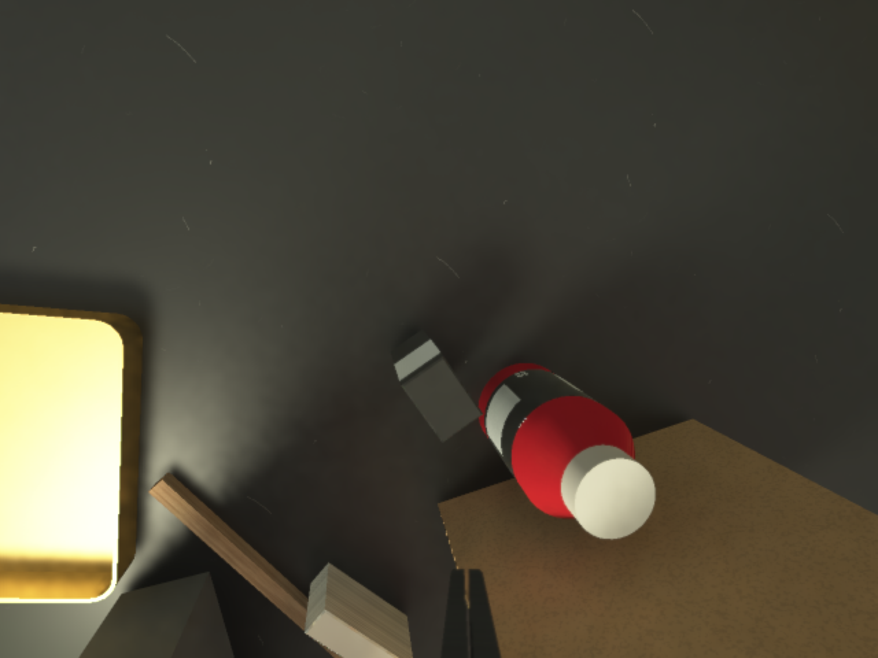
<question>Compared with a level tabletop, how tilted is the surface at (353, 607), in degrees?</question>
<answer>approximately 90°</answer>
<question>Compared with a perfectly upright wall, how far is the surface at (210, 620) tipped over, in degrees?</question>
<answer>approximately 0°</answer>
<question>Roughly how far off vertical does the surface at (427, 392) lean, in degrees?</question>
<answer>approximately 90°</answer>
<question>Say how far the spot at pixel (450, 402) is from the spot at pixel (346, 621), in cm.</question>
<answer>approximately 12.8 centimetres</answer>
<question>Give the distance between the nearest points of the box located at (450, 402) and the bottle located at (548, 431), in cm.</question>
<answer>approximately 1.8 centimetres</answer>
